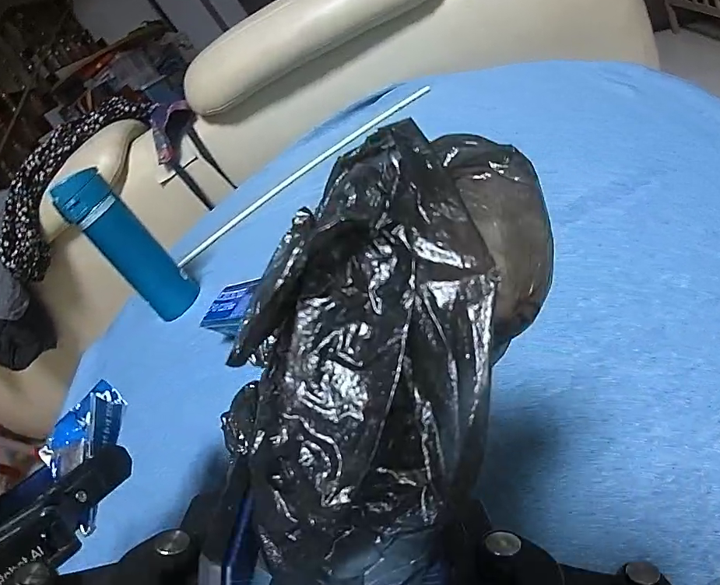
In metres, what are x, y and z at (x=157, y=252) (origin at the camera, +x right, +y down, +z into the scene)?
(-0.247, -0.052, 0.550)

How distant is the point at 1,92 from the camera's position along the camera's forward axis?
2647 millimetres

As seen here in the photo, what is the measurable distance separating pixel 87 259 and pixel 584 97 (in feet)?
3.507

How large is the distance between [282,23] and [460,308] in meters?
0.810

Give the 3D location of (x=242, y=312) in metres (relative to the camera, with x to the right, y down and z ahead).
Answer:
(-0.099, 0.016, 0.395)

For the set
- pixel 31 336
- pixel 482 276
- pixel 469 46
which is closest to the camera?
pixel 482 276

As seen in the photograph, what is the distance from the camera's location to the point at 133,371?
528 millimetres

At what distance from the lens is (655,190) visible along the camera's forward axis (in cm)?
32.0

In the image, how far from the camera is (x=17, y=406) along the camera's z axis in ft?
4.824

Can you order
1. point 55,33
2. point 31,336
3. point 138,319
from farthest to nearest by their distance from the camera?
1. point 55,33
2. point 31,336
3. point 138,319

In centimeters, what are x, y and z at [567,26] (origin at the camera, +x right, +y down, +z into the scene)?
(37.1, -47.3, 69.5)

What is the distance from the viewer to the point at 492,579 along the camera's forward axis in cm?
6.8

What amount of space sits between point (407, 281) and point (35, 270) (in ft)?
3.850

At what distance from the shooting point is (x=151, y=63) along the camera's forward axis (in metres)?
3.249

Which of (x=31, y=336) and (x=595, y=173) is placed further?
(x=31, y=336)

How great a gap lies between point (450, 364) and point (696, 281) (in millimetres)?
263

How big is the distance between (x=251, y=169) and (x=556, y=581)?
0.930 metres

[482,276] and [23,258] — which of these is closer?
[482,276]

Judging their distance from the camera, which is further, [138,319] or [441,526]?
[138,319]

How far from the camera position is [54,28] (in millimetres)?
3373

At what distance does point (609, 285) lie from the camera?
0.282 m

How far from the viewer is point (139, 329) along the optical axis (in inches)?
24.10

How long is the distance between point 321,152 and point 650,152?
1.658 feet
